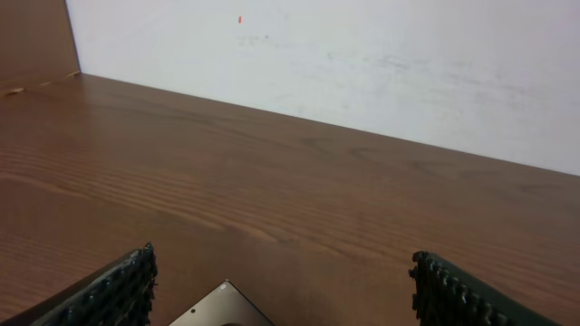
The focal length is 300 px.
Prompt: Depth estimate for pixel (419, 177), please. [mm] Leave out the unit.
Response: 490

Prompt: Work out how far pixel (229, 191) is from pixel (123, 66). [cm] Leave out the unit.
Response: 42.7

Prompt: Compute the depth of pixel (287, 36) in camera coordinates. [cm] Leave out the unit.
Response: 53.9

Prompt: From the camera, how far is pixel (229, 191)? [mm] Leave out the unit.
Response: 374

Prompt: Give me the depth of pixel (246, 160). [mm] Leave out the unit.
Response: 440

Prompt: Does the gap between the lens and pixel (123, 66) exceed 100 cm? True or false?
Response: false

